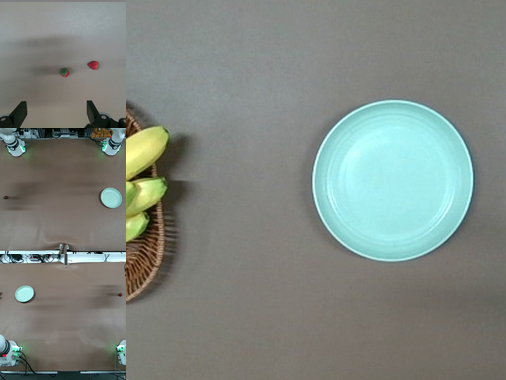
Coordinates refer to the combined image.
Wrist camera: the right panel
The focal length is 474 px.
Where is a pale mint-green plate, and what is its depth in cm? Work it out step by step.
Pixel: (394, 181)
Endpoints: (393, 100), (393, 261)
Span in the image = 261 − 100 = 161 px
True span ≈ 19.8 cm
Depth = focal length × true span / span in the image = 474 × 19.8 / 161 = 58.3 cm
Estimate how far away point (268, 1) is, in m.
0.565
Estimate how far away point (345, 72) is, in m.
0.581
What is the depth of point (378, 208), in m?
0.609
